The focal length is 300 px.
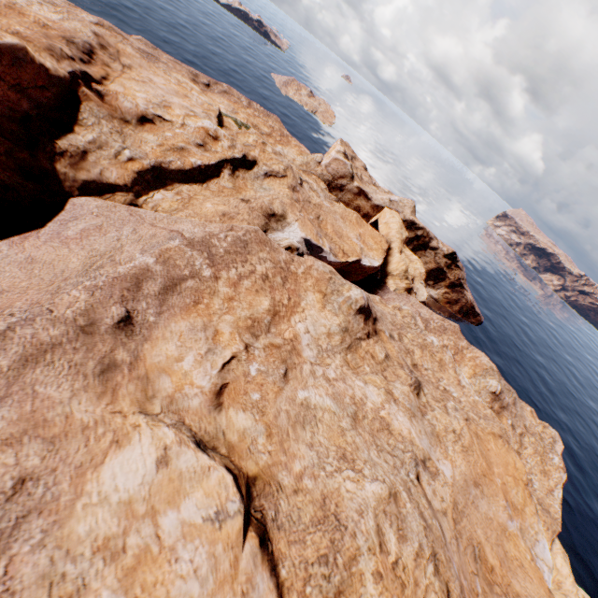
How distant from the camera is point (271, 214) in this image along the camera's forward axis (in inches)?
1167

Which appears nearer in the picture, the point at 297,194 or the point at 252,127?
the point at 297,194

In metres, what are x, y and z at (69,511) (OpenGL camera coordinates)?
(-7.71, -7.14, -10.05)

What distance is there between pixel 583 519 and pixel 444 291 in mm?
43532

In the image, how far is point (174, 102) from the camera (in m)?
35.2

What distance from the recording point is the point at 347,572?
12781 mm

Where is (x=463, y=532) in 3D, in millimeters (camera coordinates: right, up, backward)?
(10704, -15131, -19406)

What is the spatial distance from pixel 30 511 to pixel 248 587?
8.14 metres

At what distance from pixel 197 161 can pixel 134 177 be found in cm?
718

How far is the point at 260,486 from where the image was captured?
1480 centimetres

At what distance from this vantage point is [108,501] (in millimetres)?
10680

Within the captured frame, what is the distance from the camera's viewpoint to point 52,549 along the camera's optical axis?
9.35 m

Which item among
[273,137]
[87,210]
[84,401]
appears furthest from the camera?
[273,137]

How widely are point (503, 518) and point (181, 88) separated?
183 ft

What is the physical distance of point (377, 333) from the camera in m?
29.5

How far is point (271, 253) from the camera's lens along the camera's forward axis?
83.5 ft

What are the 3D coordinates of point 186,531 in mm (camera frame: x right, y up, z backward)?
(-4304, -8876, -11430)

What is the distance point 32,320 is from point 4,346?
146 cm

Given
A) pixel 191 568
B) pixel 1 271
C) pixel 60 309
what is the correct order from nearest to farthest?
pixel 191 568, pixel 60 309, pixel 1 271

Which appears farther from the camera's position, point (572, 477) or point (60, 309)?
point (572, 477)

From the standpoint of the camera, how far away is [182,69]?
151ft

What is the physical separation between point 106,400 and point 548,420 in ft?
265

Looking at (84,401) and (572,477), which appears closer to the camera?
(84,401)
